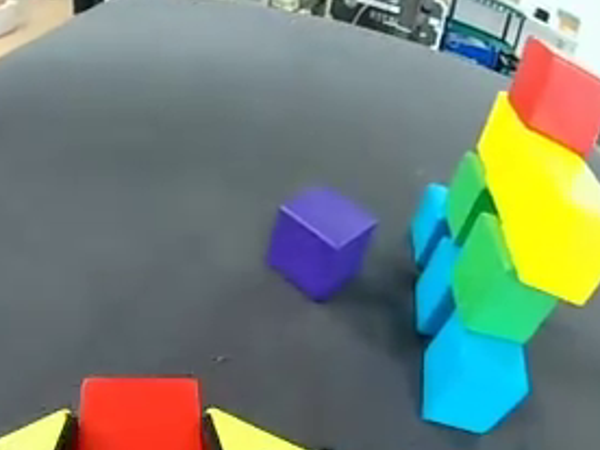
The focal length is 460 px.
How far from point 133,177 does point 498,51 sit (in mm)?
4442

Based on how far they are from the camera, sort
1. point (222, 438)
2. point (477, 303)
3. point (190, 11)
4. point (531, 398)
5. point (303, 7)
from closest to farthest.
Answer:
point (222, 438) → point (477, 303) → point (531, 398) → point (190, 11) → point (303, 7)

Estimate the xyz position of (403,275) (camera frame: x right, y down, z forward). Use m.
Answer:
(0.050, 0.022, 0.214)

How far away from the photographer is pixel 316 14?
3.718 metres

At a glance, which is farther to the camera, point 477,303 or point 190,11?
point 190,11

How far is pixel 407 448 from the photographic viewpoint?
0.143m

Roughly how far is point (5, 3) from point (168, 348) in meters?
3.543

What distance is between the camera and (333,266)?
177 millimetres

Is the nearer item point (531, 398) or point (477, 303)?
point (477, 303)

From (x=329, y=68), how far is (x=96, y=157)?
27.2cm

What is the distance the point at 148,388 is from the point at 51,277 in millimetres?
85

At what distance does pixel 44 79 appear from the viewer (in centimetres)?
30.0

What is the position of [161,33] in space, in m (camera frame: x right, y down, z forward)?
(-0.131, -0.201, 0.433)

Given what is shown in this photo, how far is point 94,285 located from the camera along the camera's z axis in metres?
0.161

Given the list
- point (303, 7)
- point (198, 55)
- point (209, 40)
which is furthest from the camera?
point (303, 7)

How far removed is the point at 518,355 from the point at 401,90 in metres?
0.336

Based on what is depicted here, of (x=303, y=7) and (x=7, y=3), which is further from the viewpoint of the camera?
(x=303, y=7)

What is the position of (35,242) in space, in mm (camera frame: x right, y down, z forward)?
(-110, 7, 171)

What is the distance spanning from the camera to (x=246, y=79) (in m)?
0.365

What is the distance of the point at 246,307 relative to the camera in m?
0.174

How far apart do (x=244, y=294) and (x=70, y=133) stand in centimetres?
15.3

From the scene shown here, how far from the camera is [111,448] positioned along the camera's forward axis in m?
0.087

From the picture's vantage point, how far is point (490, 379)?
14.4cm
